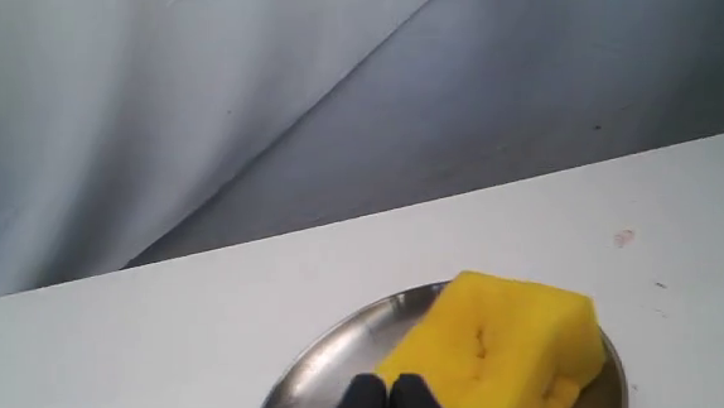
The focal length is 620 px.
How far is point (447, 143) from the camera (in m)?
0.90
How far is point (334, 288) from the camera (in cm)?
59.6
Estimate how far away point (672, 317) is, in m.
0.44
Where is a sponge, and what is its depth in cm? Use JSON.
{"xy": [503, 350], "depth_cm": 37.7}
